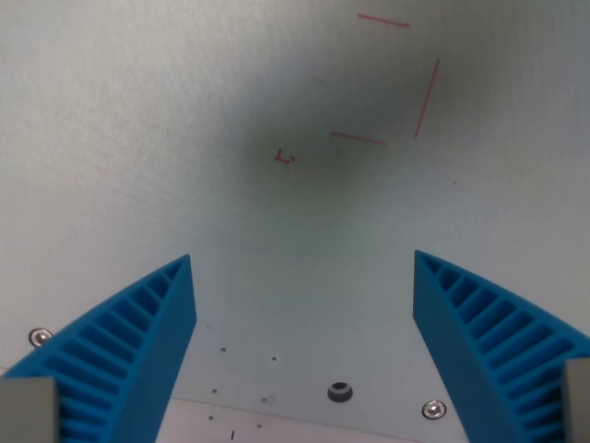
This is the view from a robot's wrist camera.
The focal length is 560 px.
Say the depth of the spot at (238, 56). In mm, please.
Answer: The z-distance from the camera to the spot at (238, 56) is 299 mm.
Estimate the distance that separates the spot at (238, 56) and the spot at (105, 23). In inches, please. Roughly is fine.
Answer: The distance of the spot at (238, 56) from the spot at (105, 23) is about 3 in.
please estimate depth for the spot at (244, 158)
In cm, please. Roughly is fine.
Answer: The spot at (244, 158) appears at a camera distance of 33 cm.
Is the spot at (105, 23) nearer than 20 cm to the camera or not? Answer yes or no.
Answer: no
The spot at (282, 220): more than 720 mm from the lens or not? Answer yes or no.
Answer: no
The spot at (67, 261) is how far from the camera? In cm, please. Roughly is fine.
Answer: The spot at (67, 261) is at a depth of 36 cm.
